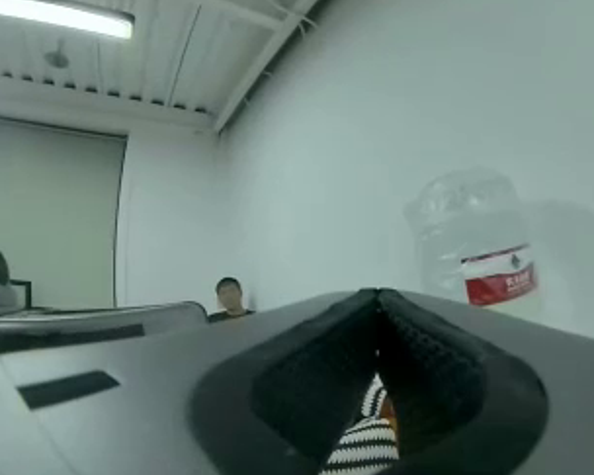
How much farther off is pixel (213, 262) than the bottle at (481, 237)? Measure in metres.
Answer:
2.45 meters
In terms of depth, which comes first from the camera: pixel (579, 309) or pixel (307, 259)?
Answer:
pixel (579, 309)
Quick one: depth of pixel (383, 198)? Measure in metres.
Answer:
1.10 meters
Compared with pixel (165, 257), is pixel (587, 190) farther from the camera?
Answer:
no
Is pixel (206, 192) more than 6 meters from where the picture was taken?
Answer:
no
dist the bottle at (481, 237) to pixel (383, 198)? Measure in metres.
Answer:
0.61 meters
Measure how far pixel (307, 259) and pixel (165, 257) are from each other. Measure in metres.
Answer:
1.73 meters
